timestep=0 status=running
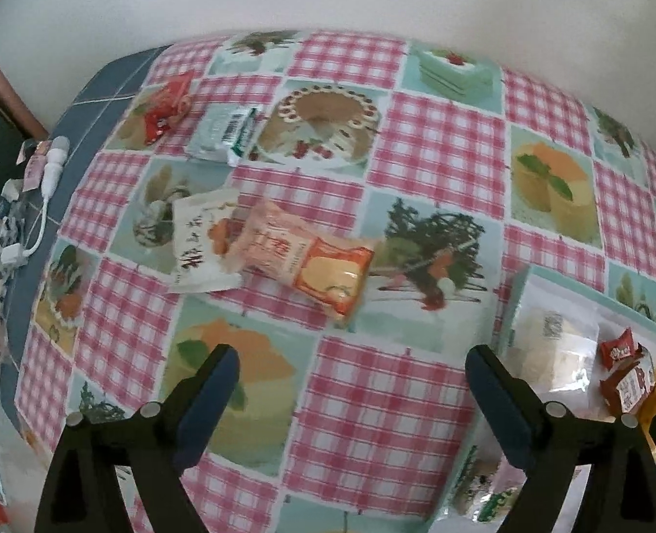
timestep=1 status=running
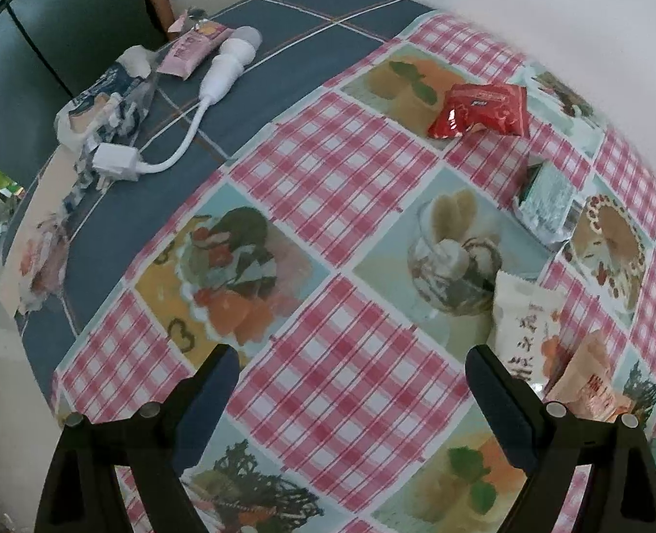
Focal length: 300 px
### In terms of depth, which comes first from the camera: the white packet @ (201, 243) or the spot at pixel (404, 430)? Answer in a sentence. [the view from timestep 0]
The spot at pixel (404, 430) is closest.

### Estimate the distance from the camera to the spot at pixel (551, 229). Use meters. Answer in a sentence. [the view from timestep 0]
That's 0.21m.

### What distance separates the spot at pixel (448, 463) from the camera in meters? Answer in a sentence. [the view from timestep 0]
That's 0.16m.

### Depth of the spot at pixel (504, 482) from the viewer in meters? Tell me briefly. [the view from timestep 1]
Somewhere near 0.14m.

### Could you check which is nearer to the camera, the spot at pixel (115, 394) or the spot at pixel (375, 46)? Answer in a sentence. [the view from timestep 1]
That's the spot at pixel (115, 394).

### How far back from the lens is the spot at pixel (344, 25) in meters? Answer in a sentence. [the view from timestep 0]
Its depth is about 0.30m.

